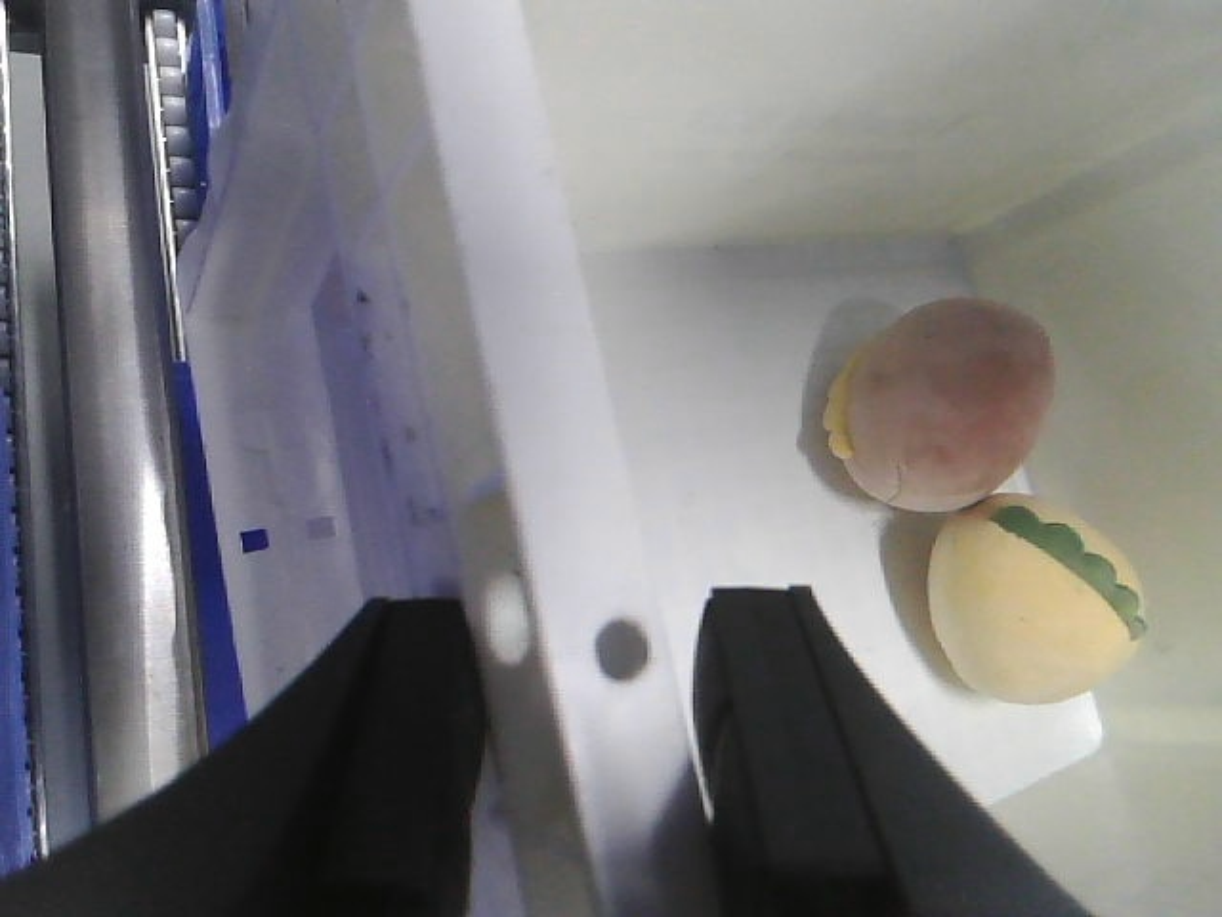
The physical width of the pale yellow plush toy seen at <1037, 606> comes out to 2.8 in.
